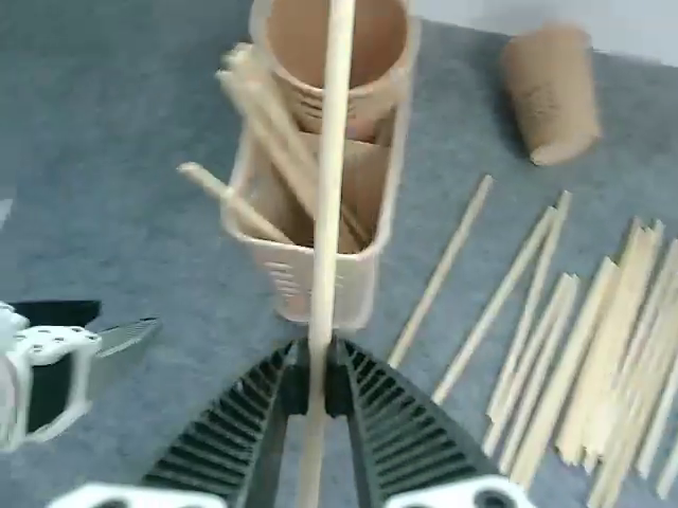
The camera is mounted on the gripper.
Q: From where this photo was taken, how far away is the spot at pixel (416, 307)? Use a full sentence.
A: The distance between the lens and the spot at pixel (416, 307) is 14.4 in.
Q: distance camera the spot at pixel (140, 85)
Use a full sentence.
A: From the viewpoint of this photo, the spot at pixel (140, 85) is 17.6 in away.
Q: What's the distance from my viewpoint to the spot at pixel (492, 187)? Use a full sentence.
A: The distance from the camera to the spot at pixel (492, 187) is 15.9 in.
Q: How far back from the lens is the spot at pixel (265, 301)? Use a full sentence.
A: The image puts the spot at pixel (265, 301) at a depth of 14.6 in.
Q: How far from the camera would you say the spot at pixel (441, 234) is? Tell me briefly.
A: The spot at pixel (441, 234) sits 15.3 in from the camera.
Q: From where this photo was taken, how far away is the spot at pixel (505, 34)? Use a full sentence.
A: Along the camera's viewing axis, the spot at pixel (505, 34) is 17.6 in out.
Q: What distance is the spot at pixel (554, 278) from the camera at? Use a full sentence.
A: The distance between the lens and the spot at pixel (554, 278) is 14.6 in.
